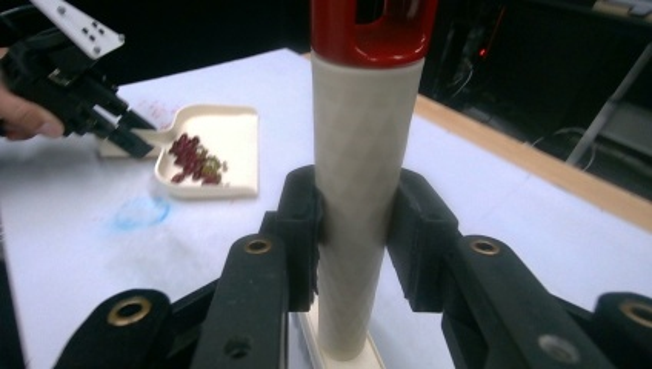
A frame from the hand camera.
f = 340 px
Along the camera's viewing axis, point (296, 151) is 0.419 metres out.
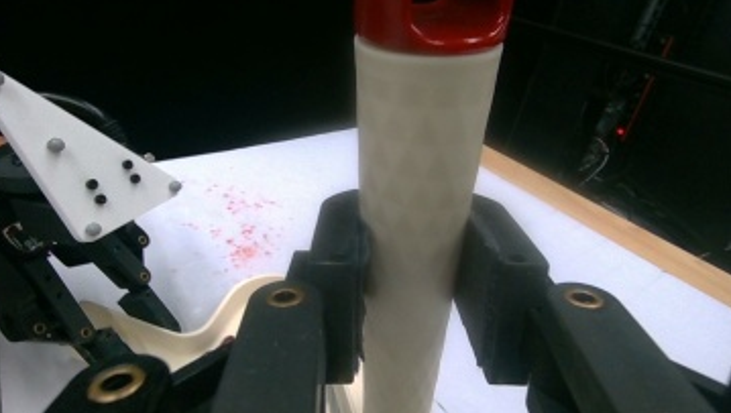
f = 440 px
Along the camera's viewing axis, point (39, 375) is 0.258 metres out.
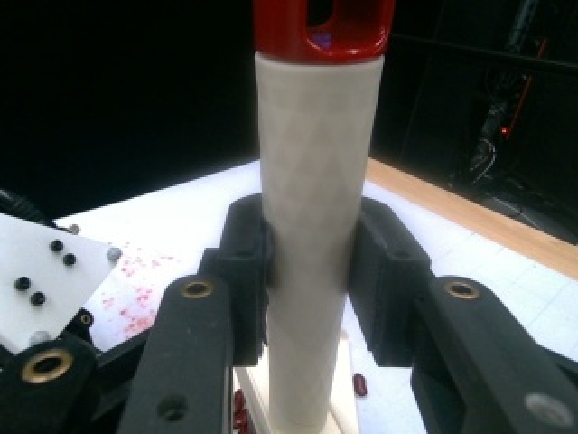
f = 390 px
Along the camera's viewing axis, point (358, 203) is 0.089 metres out.
